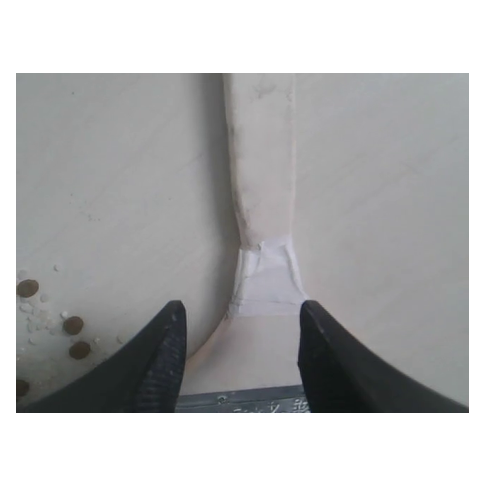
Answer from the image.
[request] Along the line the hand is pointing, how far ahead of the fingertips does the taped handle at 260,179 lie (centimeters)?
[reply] 3.2 cm.
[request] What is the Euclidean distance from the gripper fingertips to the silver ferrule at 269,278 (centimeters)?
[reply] 2.9 cm.
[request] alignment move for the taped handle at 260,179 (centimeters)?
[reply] 0.6 cm right; 4.5 cm up.
